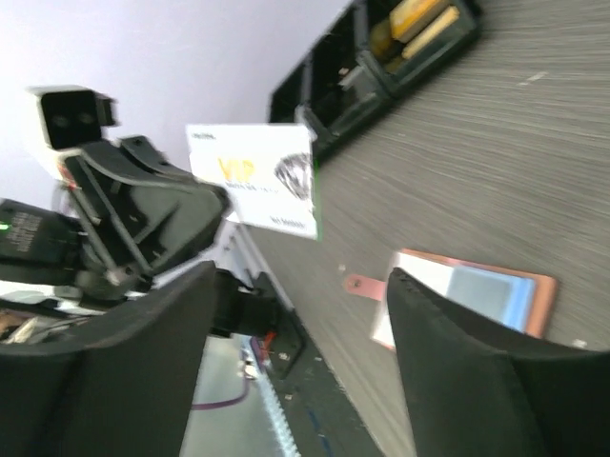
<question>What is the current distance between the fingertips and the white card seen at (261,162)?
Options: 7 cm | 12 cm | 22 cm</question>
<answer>7 cm</answer>
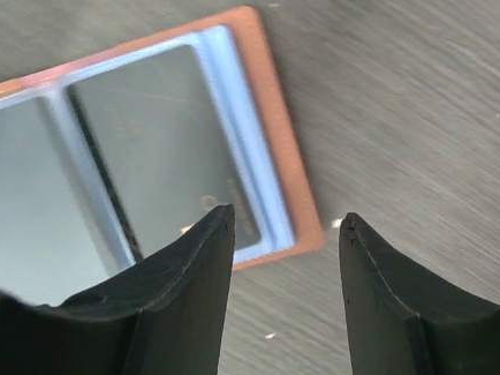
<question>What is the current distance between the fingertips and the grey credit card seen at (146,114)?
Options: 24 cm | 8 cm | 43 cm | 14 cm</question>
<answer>8 cm</answer>
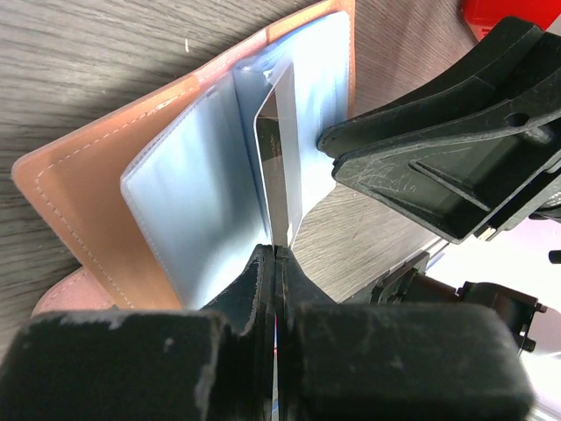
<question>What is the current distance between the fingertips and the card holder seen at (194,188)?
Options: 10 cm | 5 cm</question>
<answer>5 cm</answer>
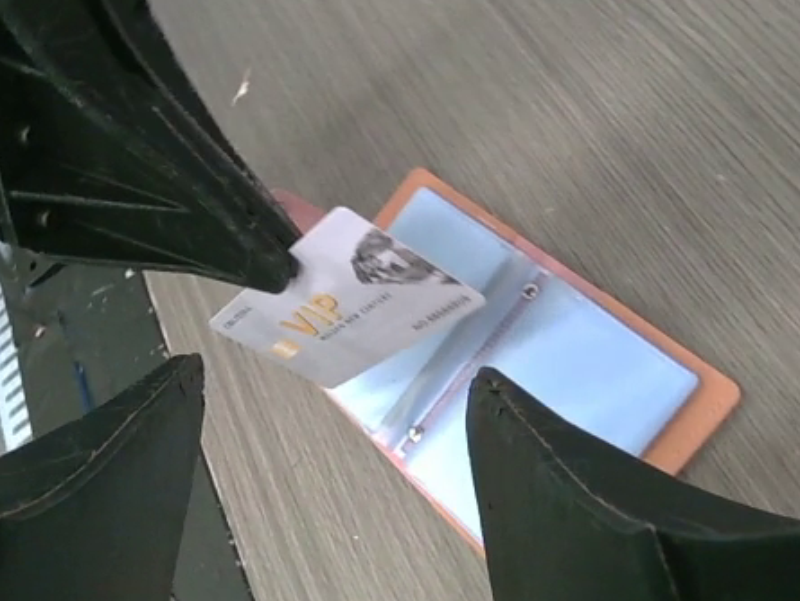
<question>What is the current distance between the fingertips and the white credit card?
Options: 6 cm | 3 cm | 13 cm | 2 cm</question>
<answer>6 cm</answer>
